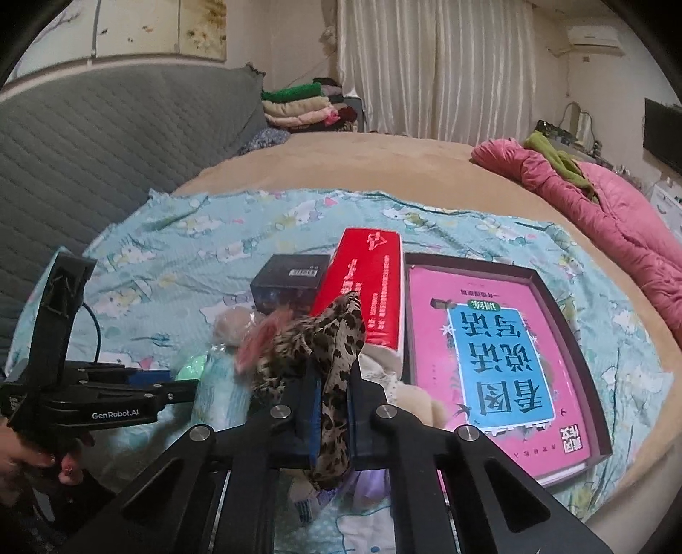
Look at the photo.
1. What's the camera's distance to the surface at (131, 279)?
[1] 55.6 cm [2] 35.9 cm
2
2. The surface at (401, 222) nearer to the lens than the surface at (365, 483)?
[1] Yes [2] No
2
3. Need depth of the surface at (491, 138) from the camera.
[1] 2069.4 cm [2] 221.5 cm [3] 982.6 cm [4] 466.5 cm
2
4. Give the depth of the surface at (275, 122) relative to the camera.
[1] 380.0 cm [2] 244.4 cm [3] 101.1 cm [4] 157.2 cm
4
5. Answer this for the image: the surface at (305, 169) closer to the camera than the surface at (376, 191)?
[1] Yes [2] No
2
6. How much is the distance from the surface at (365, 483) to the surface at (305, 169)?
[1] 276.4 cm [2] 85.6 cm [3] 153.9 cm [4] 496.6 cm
2
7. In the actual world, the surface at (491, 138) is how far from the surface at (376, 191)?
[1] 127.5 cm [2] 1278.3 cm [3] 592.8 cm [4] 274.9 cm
4
